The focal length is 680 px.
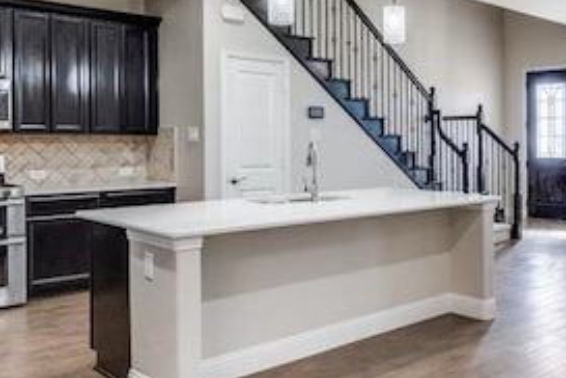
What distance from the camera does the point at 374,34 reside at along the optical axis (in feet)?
25.8

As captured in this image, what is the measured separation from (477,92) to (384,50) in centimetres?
241

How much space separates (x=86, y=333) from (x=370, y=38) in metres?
4.79

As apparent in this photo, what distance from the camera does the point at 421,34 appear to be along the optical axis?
30.7 feet

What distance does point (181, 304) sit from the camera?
136 inches

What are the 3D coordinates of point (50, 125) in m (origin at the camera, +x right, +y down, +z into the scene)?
(-1.93, -0.58, 6.34)

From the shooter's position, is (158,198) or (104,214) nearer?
(104,214)

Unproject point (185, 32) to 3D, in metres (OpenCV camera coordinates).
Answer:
(-0.86, -1.44, 6.39)

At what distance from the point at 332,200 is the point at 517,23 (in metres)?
7.01

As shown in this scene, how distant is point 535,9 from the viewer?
7.71 m

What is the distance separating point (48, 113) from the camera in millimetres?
6316

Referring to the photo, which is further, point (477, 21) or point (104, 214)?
point (477, 21)

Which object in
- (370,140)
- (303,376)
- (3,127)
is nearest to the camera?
(303,376)

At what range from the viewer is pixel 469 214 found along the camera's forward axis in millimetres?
4795

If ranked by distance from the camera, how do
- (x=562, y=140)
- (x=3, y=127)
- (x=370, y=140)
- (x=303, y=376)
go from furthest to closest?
(x=562, y=140)
(x=370, y=140)
(x=3, y=127)
(x=303, y=376)

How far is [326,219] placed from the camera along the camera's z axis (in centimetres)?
379

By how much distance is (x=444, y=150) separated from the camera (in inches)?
337

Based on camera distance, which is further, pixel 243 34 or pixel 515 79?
pixel 515 79

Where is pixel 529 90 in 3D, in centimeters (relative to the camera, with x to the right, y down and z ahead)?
(381, -150, 998)

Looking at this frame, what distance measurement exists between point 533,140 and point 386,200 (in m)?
6.39

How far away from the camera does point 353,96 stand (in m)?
7.65

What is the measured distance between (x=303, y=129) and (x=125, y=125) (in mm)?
1634

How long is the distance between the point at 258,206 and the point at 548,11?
5437 mm
